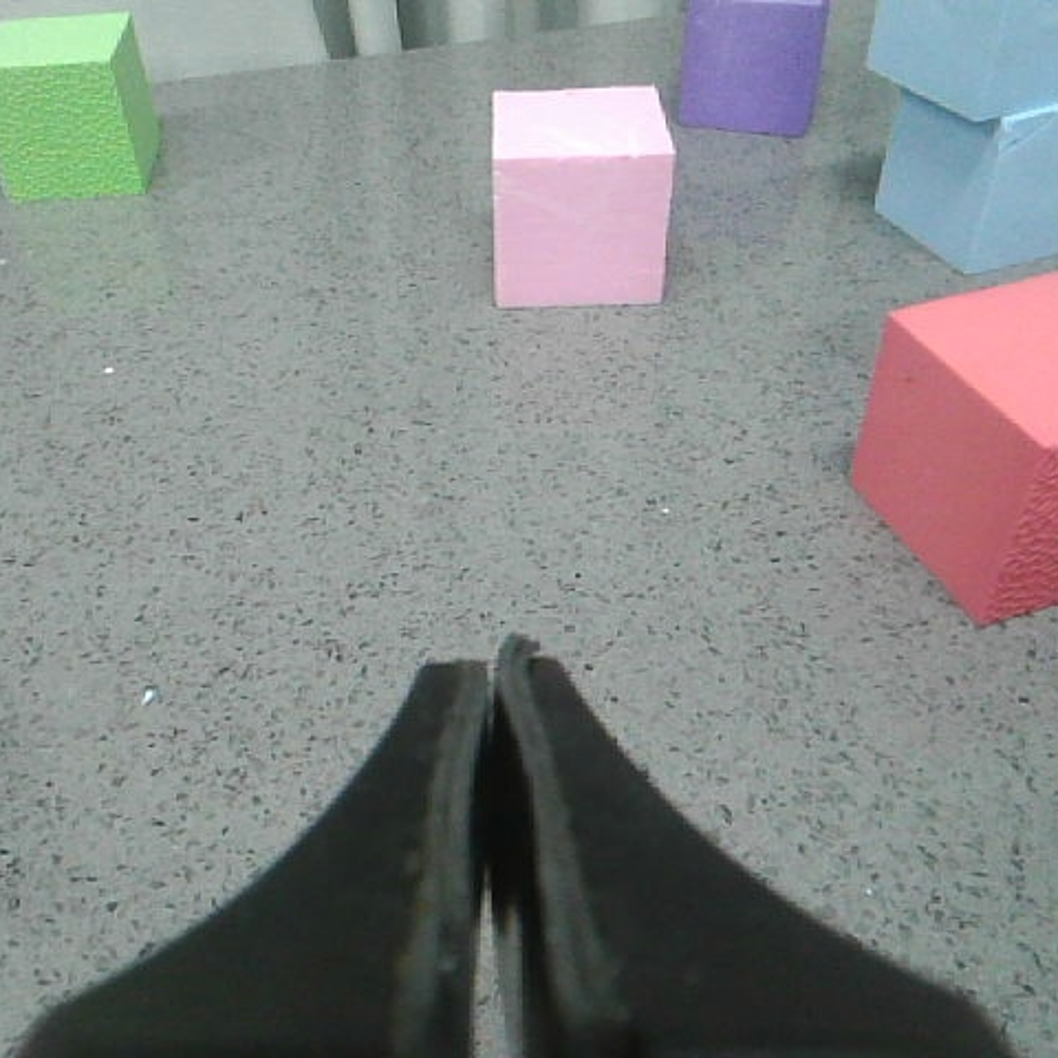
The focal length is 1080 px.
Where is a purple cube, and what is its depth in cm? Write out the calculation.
Location: (754, 54)
Edges: (682, 56), (820, 69)
Size in pixels = sqrt((820 - 682)^2 + (69 - 56)^2) = 139 px
Actual size ≈ 6.3 cm
Distance = focal length * actual size / size in pixels = 1080 * 6.3 / 139 = 48.9 cm
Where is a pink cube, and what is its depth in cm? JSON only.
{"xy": [1023, 452], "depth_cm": 25.0}
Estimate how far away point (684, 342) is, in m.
0.38
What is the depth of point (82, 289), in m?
0.43
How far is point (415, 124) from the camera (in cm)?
53.9
